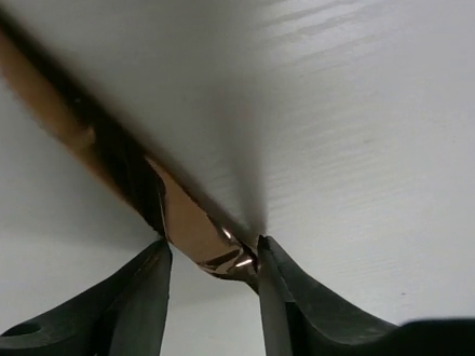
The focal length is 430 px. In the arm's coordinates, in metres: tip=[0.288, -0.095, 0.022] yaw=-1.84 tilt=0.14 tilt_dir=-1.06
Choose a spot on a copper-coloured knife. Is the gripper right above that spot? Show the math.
Copper-coloured knife: at (56, 99)
Spot straight below the gripper: (212, 246)
Offset right in the image: about -0.034 m
Offset up in the image: about 0.063 m
Image right, in the arm's axes = (cos(yaw), sin(yaw)) = (cos(-1.84), sin(-1.84)) = (-0.266, -0.964)
Image up, in the arm's axes = (-sin(yaw), cos(yaw)) = (0.964, -0.266)
Move = offset right * image right + offset up * image up = -0.034 * (-0.266, -0.964) + 0.063 * (0.964, -0.266) = (0.070, 0.016) m
Target = tip + move = (0.288, -0.095) + (0.070, 0.016) = (0.358, -0.079) m
Length of the move = sqrt(0.070^2 + 0.016^2) = 0.072 m
Lined up (within 0.02 m)? 0.072 >= 0.02, so no
